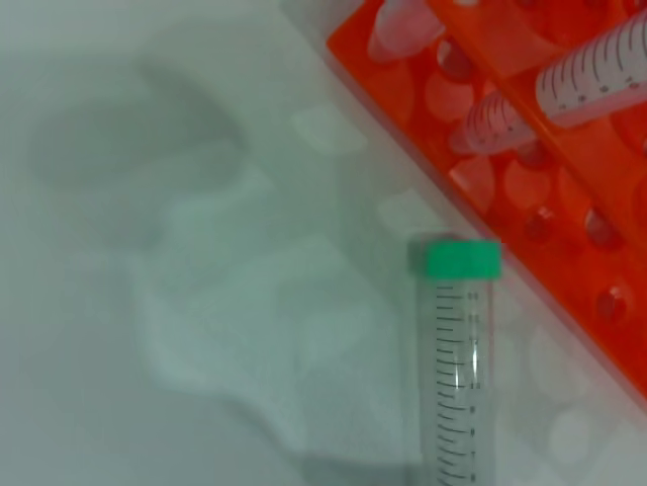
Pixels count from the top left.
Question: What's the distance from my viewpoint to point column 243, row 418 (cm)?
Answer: It's 15.4 cm away.

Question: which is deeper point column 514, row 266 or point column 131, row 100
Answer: I'd go with point column 514, row 266.

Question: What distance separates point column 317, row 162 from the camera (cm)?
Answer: Looks like 16.4 cm.

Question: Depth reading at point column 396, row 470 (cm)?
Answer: Around 16.6 cm.

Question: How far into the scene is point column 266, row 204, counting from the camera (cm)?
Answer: Somewhere near 15.9 cm.

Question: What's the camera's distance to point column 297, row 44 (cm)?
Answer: It's about 16.4 cm away.

